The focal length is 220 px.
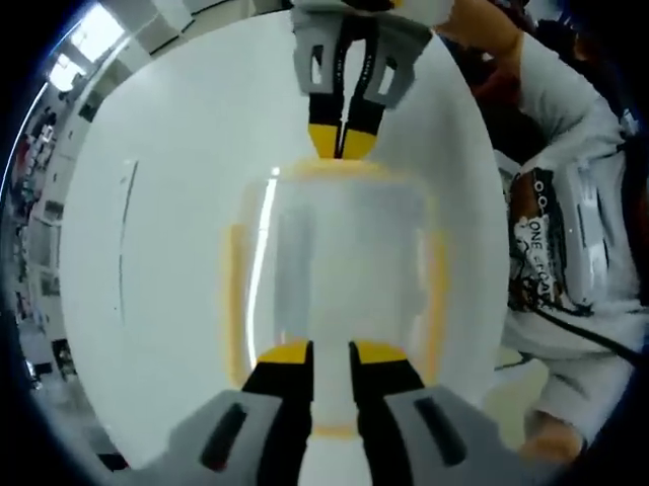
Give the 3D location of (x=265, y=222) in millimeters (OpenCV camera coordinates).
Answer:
(-66, -21, 214)

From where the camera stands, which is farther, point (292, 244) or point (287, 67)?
point (287, 67)

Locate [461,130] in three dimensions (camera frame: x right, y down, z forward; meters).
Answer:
(0.177, -0.150, 0.213)

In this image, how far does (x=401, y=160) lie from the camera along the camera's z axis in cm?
21.2

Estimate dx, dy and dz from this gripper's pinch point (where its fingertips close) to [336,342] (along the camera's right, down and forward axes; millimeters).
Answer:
(10, 49, 72)

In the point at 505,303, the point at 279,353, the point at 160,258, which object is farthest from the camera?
the point at 160,258

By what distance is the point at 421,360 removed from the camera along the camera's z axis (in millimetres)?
188

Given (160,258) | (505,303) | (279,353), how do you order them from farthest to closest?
(160,258)
(505,303)
(279,353)

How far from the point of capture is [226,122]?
0.769 feet

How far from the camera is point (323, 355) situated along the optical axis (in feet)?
0.64

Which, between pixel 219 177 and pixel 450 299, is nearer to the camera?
pixel 450 299

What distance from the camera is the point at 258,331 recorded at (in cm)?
20.2

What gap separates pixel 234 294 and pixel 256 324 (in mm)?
40

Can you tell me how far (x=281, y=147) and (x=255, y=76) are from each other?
0.538 feet

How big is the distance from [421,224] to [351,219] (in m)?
0.07

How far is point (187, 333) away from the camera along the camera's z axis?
0.678 ft

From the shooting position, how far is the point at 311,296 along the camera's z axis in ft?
0.67

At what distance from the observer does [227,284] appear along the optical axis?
210mm

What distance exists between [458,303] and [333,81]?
23.2 cm

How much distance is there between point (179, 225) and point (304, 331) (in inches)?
7.85

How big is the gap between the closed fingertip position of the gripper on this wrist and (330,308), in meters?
0.08

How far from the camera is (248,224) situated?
0.21 metres

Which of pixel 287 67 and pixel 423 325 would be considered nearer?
pixel 423 325

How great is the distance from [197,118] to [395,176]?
11.83 inches

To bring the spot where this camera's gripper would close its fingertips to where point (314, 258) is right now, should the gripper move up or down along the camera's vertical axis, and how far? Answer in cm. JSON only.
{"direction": "up", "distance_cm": 3.5}

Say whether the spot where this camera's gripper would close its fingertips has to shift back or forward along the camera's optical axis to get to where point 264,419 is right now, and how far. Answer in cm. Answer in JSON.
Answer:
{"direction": "back", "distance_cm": 8.0}

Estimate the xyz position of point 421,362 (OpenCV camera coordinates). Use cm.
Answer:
(10.0, 12.9, 18.7)
